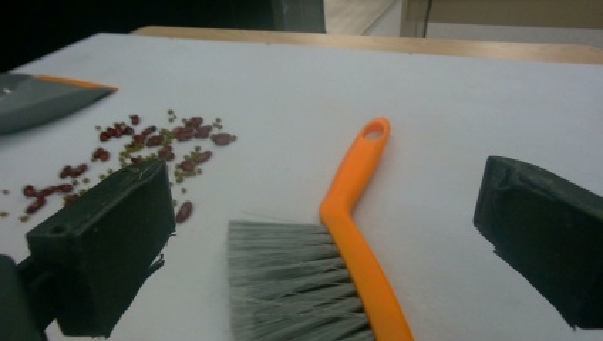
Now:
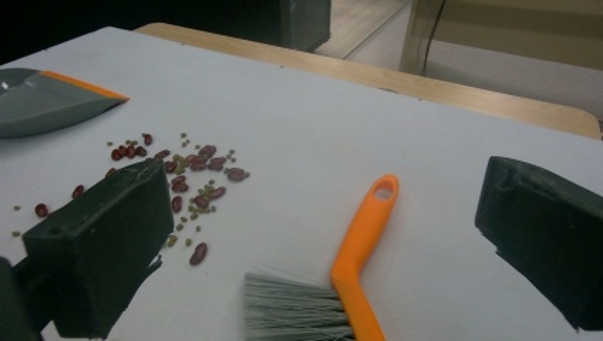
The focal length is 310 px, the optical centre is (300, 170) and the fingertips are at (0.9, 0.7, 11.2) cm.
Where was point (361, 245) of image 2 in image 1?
[352, 183]
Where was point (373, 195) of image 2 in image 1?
[363, 137]
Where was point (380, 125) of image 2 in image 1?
[369, 80]
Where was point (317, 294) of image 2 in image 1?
[305, 231]
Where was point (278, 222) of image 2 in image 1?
[265, 174]
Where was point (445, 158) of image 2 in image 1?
[440, 100]
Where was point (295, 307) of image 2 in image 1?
[280, 245]
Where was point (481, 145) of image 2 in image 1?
[477, 85]
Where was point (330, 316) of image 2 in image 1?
[319, 249]
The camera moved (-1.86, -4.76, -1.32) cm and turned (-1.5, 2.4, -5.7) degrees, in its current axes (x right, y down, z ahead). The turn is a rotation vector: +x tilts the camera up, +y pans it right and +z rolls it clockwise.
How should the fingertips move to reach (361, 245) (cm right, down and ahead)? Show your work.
Match in image 1: (352, 183)
Lens distortion: small
With the camera's turn undone = (352, 183) rotated by (1.5, -2.4, 5.7) degrees = (338, 179)
Disparity in y = 179 - 245 = -66 px
Pixels from centre = 179 - 170 = 9 px
Depth = (focal length * move down - pixels from centre * move ahead) / disparity = (310 * (-4.76) - 9 * (-1.32)) / (-66) = (-1475.6 - (-11.88)) / (-66) = -1463.72 / (-66) = 22.2 cm
Right of the camera = (x - centre x) * depth / focal length = (361 - 300) * 22.2 / 310 = 4.4 cm
Down from the camera = (y - centre y) * depth / focal length = (245 - 170) * 22.2 / 310 = 5.4 cm
From the fingertips = (right, down, depth) - fingertips = (4.4, 5.4, 22.2) - (0.9, 0.7, 11.2) = (3.5, 4.7, 11.0) cm
Is that point where the fingertips would close? no
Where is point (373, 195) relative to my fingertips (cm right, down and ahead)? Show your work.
Match in image 1: (363, 137)
Lens distortion: small
With the camera's turn undone = (363, 137) rotated by (1.5, -2.4, 5.7) degrees = (353, 135)
Disparity in y = 135 - 195 = -60 px
Pixels from centre = 135 - 170 = -35 px
Depth = (focal length * move down - pixels from centre * move ahead) / disparity = (310 * (-4.76) - (-35) * (-1.32)) / (-60) = (-1475.6 - 46.2) / (-60) = -1521.8 / (-60) = 25.4 cm
Right of the camera = (x - centre x) * depth / focal length = (373 - 300) * 25.4 / 310 = 6.0 cm
Down from the camera = (y - centre y) * depth / focal length = (195 - 170) * 25.4 / 310 = 2.0 cm
From the fingertips = (right, down, depth) - fingertips = (6.0, 2.0, 25.4) - (0.9, 0.7, 11.2) = (5.1, 1.3, 14.2) cm
Is that point where the fingertips would close? no
